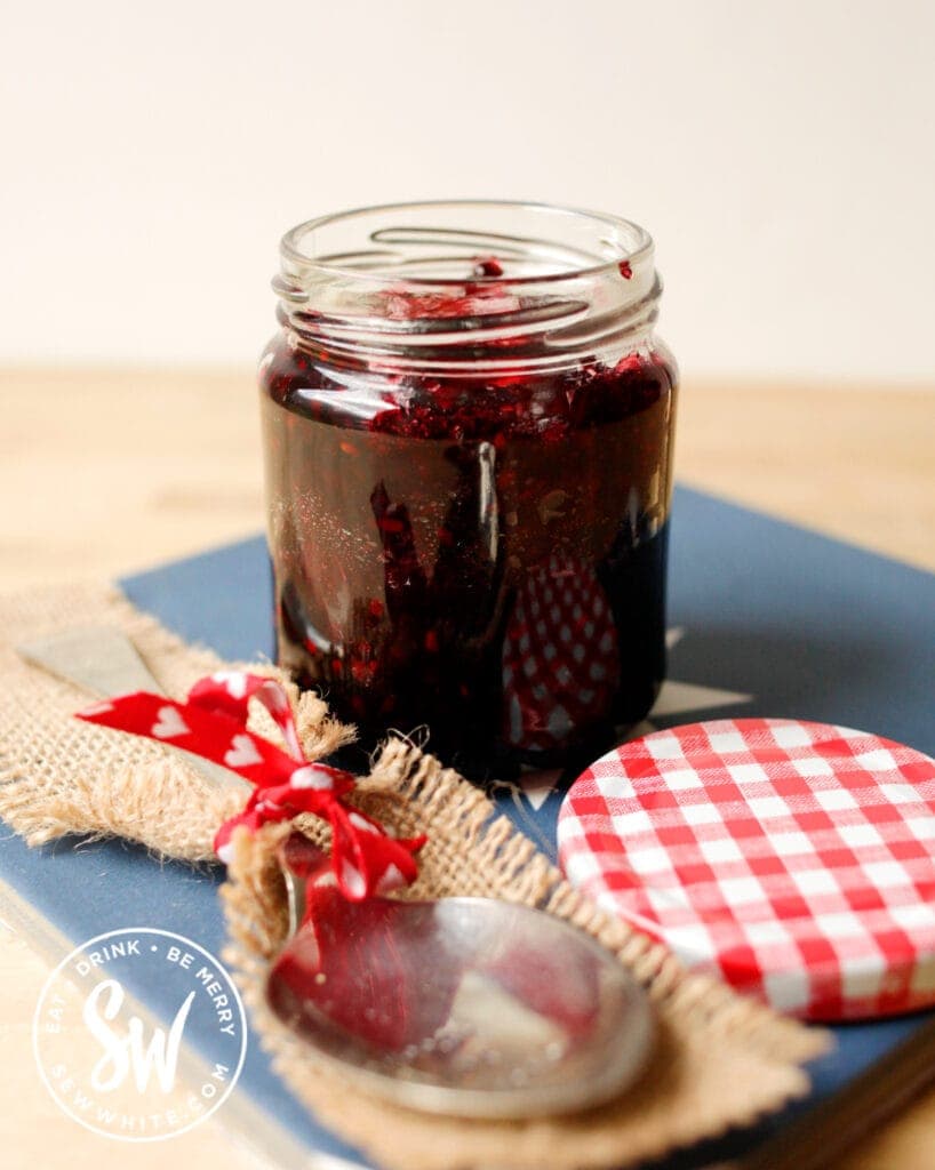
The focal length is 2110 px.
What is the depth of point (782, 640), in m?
0.44
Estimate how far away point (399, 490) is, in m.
0.35
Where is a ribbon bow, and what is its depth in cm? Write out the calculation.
Pixel: (269, 774)
Opposite edges: (136, 691), (414, 879)
Apparent size = √((414 − 136)² + (879 − 691)²) = 336 px
Physical size ≈ 5.6 cm
Depth = focal length × physical size ÷ apparent size = 2110 × 5.6 ÷ 336 = 35.2 cm
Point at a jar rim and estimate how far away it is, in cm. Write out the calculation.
Pixel: (609, 241)
Opposite edges: (280, 248), (652, 241)
Apparent size = √((652 − 280)² + (248 − 241)²) = 372 px
Physical size ≈ 6.8 cm
Depth = focal length × physical size ÷ apparent size = 2110 × 6.8 ÷ 372 = 38.6 cm
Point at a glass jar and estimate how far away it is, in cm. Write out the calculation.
Pixel: (471, 478)
Opposite edges: (452, 206), (494, 768)
Apparent size = √((494 − 452)² + (768 − 206)²) = 564 px
Physical size ≈ 9.6 cm
Depth = focal length × physical size ÷ apparent size = 2110 × 9.6 ÷ 564 = 35.9 cm
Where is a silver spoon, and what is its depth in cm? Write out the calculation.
Pixel: (425, 969)
Opposite edges: (22, 655), (602, 1100)
Apparent size = √((602 − 22)² + (1100 − 655)²) = 731 px
Physical size ≈ 10.7 cm
Depth = focal length × physical size ÷ apparent size = 2110 × 10.7 ÷ 731 = 30.9 cm
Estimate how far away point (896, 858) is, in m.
0.34
